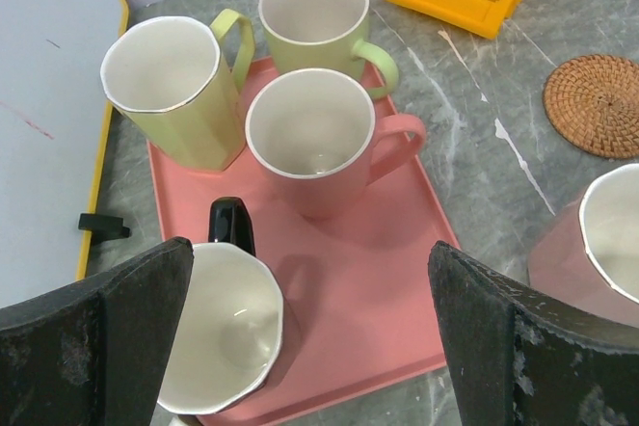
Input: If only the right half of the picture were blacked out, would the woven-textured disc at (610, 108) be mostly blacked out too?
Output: Yes
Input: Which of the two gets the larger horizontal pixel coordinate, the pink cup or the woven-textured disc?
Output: The woven-textured disc
